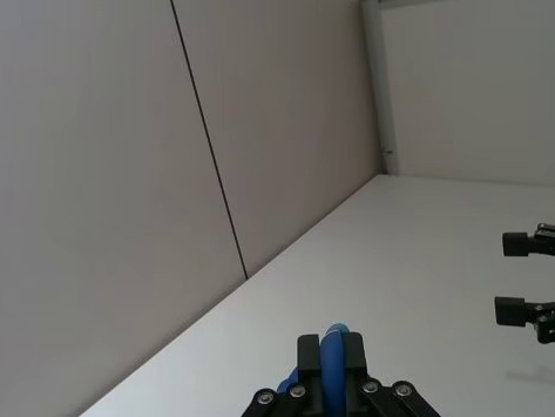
distance the point at (166, 325) and the point at (12, 208)
In millimetres, please. Number only.
240

Determine whether the point at (12, 208) is positioned at a distance of less than 300 mm from the camera.
no

Is the point at (546, 410) less than 260 mm from the camera?
no

